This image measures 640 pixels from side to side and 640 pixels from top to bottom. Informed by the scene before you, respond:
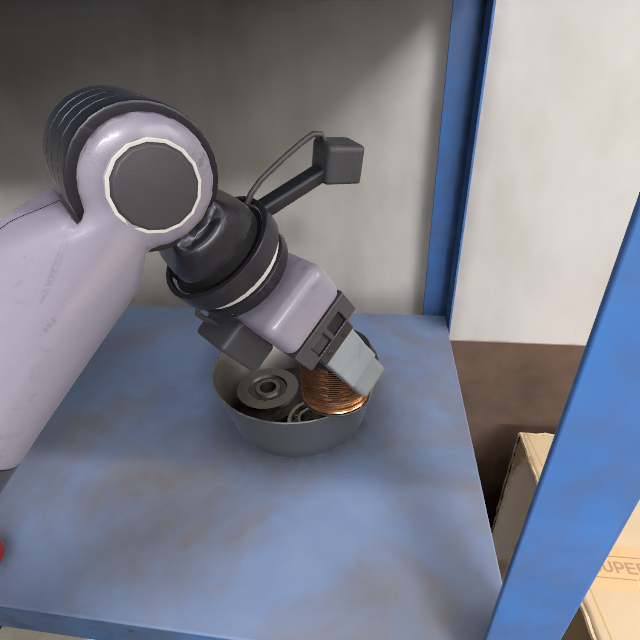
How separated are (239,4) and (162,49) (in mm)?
109

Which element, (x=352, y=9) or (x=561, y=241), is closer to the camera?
(x=352, y=9)

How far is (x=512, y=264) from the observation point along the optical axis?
1.958 ft

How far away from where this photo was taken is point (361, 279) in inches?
25.23

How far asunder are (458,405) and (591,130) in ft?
1.178

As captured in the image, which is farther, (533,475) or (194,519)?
(533,475)

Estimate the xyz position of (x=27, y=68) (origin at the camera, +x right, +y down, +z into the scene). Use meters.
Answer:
(-0.376, -0.323, 0.546)

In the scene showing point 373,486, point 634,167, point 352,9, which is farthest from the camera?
point 634,167

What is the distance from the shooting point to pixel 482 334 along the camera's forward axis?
2.175 feet

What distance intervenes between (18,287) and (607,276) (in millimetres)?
668

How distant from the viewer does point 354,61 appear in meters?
0.494

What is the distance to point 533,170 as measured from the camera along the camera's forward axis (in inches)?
20.84

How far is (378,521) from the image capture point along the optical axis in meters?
0.349

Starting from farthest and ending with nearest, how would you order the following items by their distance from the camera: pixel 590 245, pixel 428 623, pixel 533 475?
pixel 533 475
pixel 590 245
pixel 428 623

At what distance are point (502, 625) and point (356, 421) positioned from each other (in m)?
0.212

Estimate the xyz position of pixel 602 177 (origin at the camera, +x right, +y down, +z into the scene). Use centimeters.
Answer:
(34.8, -17.5, 52.3)

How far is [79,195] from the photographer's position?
0.536ft

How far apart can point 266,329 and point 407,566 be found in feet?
0.729

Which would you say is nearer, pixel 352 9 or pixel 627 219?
pixel 352 9

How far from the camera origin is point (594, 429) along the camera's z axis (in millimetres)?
143

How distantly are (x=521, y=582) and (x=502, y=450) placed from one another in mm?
652

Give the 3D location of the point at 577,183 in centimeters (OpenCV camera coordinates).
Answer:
(32.1, -17.0, 53.0)

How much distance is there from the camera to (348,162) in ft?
0.797
